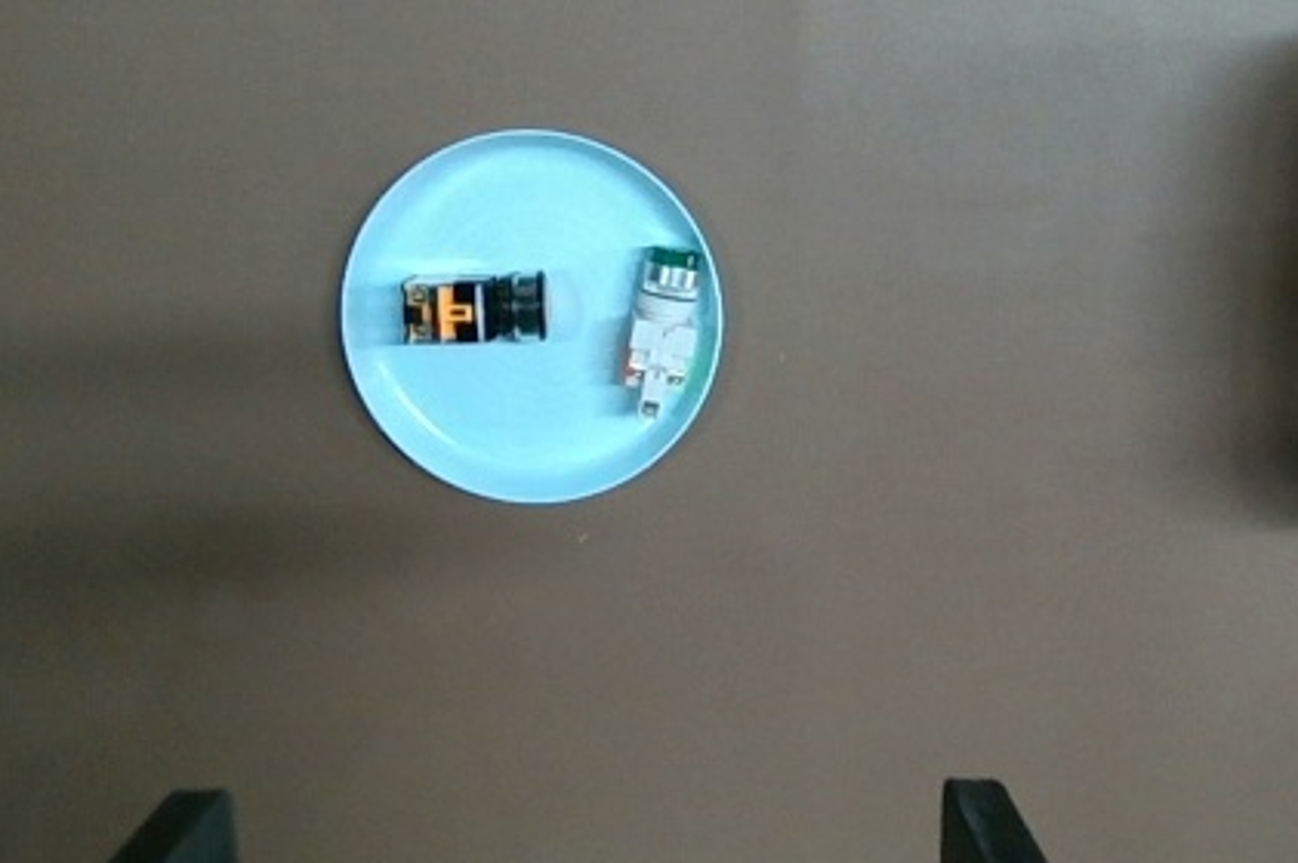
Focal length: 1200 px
Prompt: Looking at the picture, what's the actual width of the plate located at (516,420)? Tell me briefly.
Response: Maybe 187 millimeters.

Prompt: What's the depth to the component located at (448,312)? Tell me briefly.
Response: Close to 563 millimeters.

Prompt: what is distance of the plate located at (516,420) to the camera
Tell me briefly.
Response: Approximately 607 millimeters.

